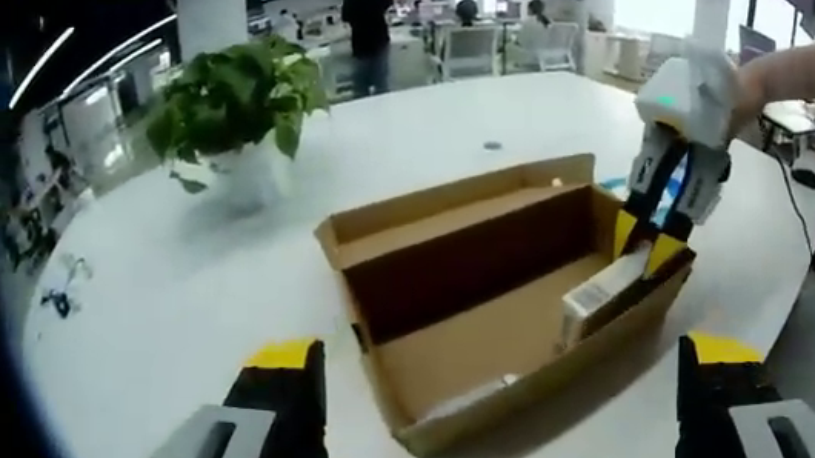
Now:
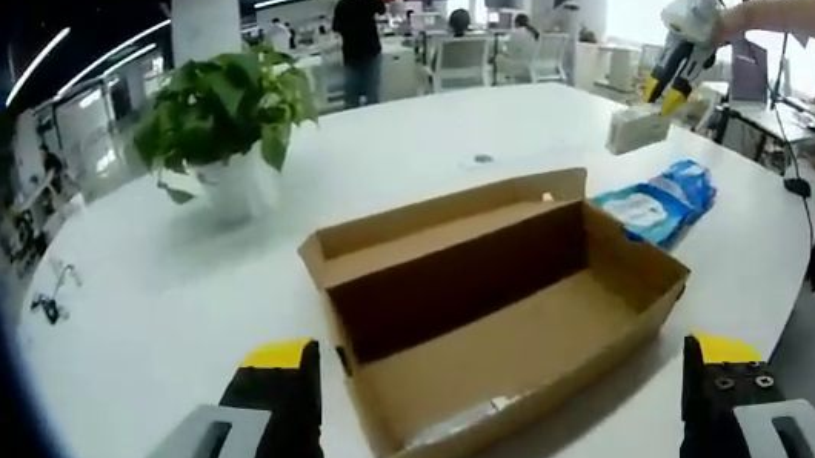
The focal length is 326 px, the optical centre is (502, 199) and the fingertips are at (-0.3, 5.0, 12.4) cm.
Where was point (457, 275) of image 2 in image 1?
[469, 256]
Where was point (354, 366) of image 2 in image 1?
[369, 344]
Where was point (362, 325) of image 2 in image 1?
[377, 304]
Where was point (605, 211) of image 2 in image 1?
[612, 196]
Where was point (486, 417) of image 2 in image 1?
[497, 393]
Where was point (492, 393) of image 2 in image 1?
[503, 370]
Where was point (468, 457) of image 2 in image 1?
[479, 433]
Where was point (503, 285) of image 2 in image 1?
[514, 266]
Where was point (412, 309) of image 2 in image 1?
[426, 289]
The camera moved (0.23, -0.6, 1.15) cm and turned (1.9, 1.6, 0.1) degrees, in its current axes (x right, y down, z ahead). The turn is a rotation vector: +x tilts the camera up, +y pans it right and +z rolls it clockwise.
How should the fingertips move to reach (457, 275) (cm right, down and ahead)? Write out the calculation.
Same point in image 1: (469, 256)
Lens distortion: small
Corrected for the turn = (469, 256) rotated by (-1.9, -1.6, -0.1) degrees = (460, 267)
Parallax in y = 267 - 275 = -8 px, too small to triangulate
Depth by eye ≈ 30.3 cm
Right of the camera ≈ -4.3 cm
Down from the camera ≈ 7.3 cm
From the fingertips = (right, down, depth) - fingertips = (-4.3, 7.3, 30.3) - (-0.3, 5.0, 12.4) = (-4.0, 2.3, 17.9) cm
Between the fingers? no
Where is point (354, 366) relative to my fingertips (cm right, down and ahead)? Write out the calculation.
Same point in image 1: (369, 344)
Lens distortion: too large to triangulate
Depth by eye ≈ 21.2 cm
Right of the camera ≈ -11.6 cm
Down from the camera ≈ 13.2 cm
From the fingertips = (right, down, depth) - fingertips = (-11.6, 13.2, 21.2) - (-0.3, 5.0, 12.4) = (-11.3, 8.2, 8.8) cm
Between the fingers? no
